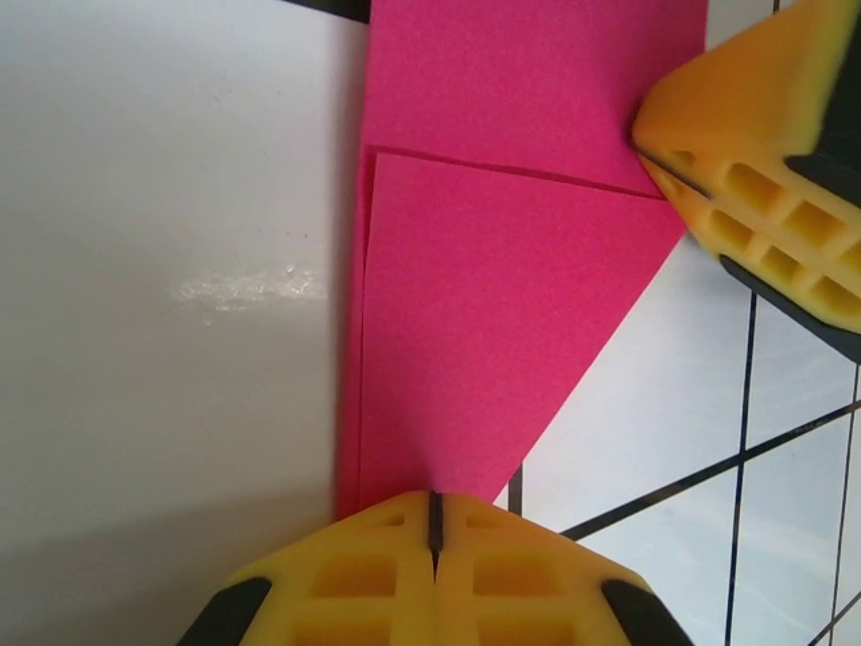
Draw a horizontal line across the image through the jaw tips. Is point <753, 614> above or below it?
below
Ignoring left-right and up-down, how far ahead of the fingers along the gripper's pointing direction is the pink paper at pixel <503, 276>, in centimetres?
2.5 centimetres
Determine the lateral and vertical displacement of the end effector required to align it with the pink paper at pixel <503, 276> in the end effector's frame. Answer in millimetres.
13 millimetres right / 36 millimetres up
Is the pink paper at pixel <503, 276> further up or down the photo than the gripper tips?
up
